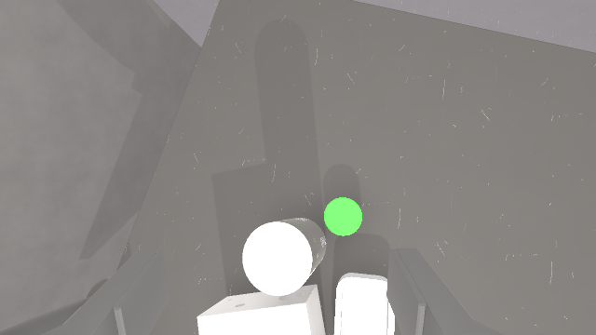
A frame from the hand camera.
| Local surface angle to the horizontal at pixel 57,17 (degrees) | 90 |
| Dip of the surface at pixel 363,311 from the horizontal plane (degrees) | 0 |
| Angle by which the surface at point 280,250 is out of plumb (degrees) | 90 |
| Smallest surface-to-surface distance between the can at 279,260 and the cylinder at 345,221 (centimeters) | 1.0 |
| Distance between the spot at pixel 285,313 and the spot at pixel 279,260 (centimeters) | 7.3 |
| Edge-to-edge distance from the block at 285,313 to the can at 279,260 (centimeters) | 1.8 |
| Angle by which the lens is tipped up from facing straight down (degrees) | 13 |
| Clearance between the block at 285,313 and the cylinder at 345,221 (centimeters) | 6.8 |
